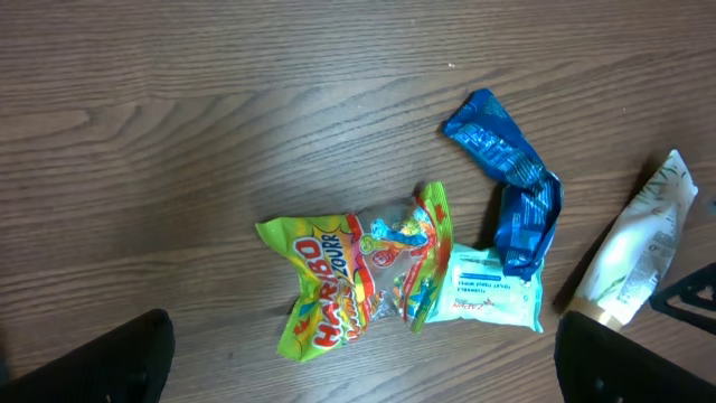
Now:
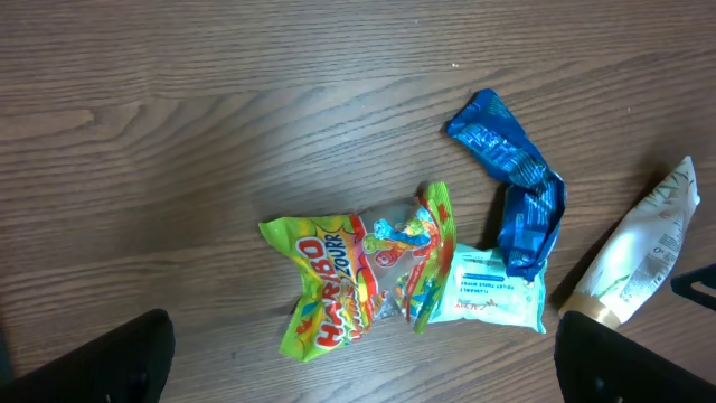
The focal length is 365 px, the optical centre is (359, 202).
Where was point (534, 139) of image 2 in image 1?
[530, 139]
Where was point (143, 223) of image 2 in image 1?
[140, 224]
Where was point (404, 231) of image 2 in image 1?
[401, 231]
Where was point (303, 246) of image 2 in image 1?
[300, 247]
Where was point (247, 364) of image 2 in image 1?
[245, 364]
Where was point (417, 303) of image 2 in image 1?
[414, 303]
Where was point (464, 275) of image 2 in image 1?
[461, 275]
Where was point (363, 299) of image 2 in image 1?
[360, 299]
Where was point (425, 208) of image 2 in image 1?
[422, 208]
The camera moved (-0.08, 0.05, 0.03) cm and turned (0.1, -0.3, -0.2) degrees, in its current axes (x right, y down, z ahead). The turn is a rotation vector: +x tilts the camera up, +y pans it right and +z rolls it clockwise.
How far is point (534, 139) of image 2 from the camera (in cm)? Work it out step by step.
Same point in image 1: (530, 139)
Lens distortion: small
With the camera's turn undone = (530, 139) rotated by (-0.1, 0.3, 0.2) degrees = (533, 140)
Shift in x = 533 − 534 = -1 px, too small to triangulate
Depth by eye ≈ 36.4 cm
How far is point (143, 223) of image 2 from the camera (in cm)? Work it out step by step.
Same point in image 1: (140, 224)
Lens distortion: small
With the camera's turn undone = (140, 224) rotated by (-0.1, 0.3, 0.2) degrees = (142, 224)
Shift in x = 142 − 143 = -1 px, too small to triangulate
Depth by eye ≈ 30.6 cm
